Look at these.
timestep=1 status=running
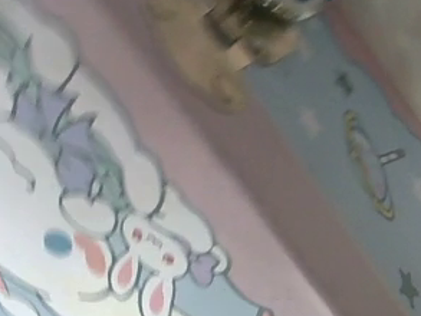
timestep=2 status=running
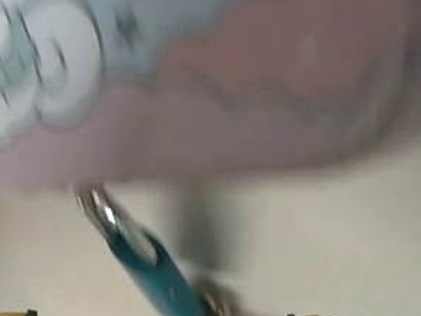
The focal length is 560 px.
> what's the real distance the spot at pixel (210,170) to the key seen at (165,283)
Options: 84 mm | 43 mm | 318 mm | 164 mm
84 mm
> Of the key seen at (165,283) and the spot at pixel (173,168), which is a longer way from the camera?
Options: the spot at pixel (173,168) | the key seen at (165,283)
the key seen at (165,283)
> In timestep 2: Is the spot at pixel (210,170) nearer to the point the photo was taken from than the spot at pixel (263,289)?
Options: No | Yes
Yes
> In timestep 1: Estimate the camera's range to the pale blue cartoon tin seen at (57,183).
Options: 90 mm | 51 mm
90 mm
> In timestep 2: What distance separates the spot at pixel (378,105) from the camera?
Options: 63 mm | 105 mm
63 mm
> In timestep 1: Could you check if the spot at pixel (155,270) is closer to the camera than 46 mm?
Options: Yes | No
No
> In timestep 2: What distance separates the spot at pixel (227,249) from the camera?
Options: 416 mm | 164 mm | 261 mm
164 mm
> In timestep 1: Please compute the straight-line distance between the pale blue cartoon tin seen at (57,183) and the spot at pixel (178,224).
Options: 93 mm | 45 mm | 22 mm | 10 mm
22 mm
